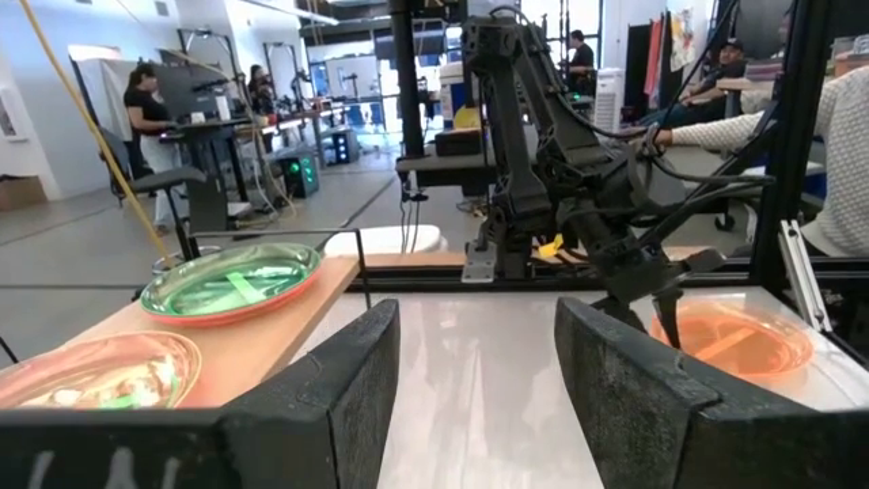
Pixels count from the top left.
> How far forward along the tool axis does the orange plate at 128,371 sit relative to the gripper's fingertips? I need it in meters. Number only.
0.170
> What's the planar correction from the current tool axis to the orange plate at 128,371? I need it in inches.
left 9.3; down 5.4
